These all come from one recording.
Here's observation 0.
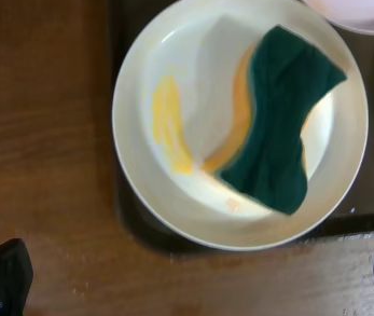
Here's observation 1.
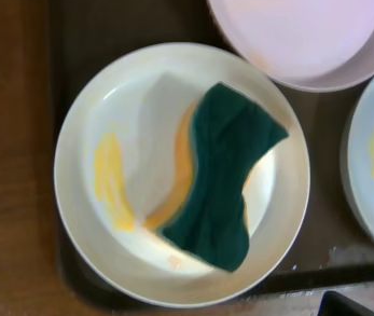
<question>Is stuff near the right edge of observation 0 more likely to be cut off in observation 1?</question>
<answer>No</answer>
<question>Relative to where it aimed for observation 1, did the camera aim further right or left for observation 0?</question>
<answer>Left</answer>
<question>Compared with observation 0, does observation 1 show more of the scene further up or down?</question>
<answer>Up</answer>
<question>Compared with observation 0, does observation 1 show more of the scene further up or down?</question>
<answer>Up</answer>
